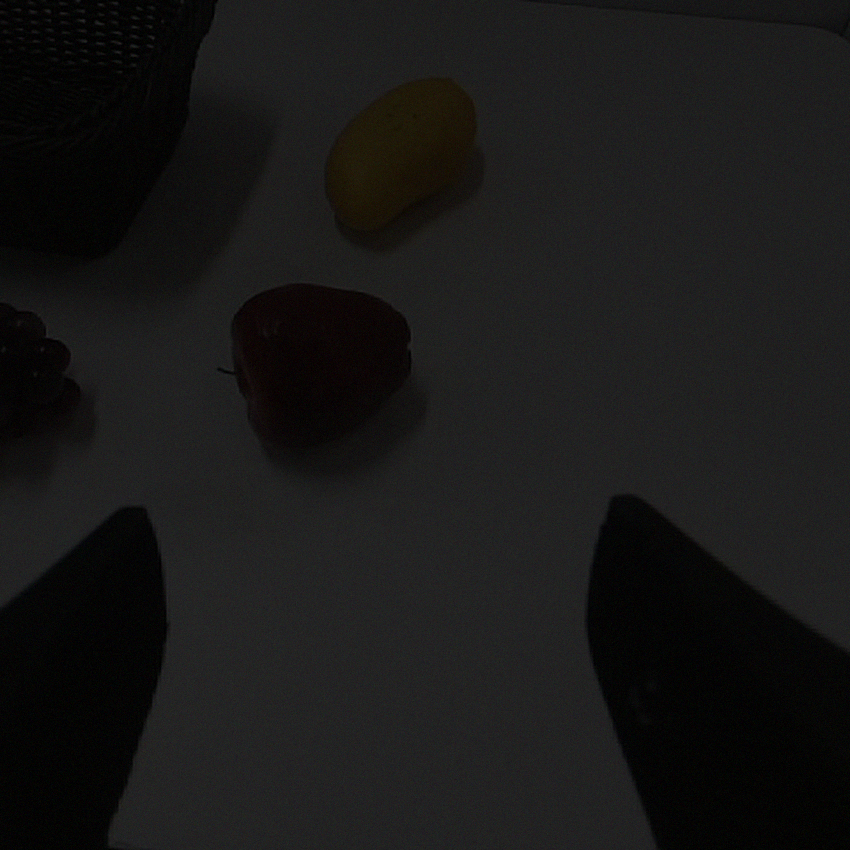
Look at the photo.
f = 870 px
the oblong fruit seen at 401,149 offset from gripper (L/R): 0.018 metres right
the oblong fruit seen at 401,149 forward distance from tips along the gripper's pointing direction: 0.412 metres
